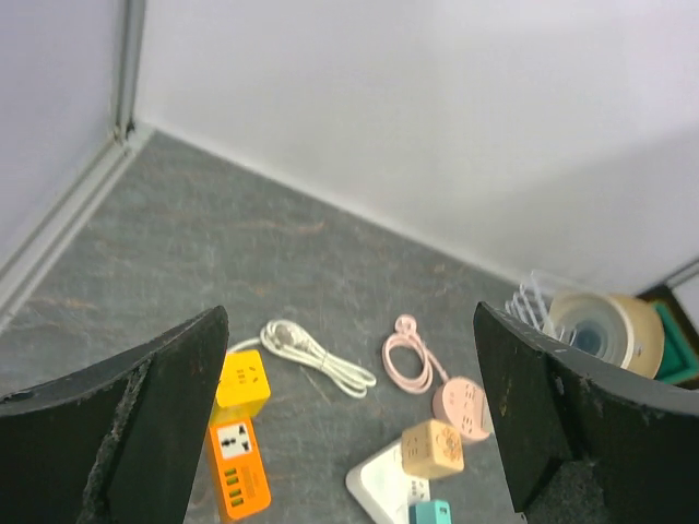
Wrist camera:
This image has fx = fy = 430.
Say how far the tool tip is from the plug near x=244, y=392. Report lengths in mm.
Close to 355 mm.
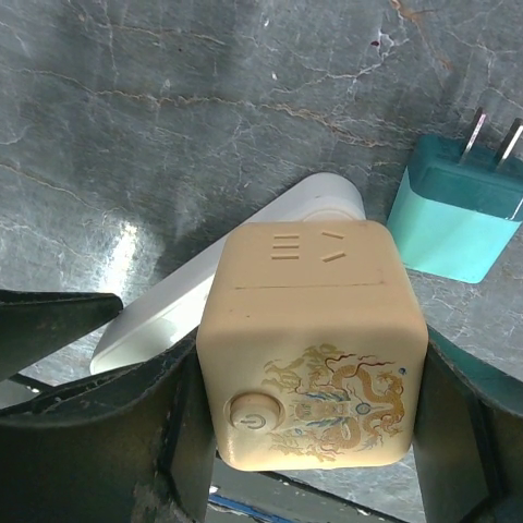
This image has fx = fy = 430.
Say how far the tool tip is from the teal plug near x=466, y=195. Report lengths in mm.
Close to 67 mm.
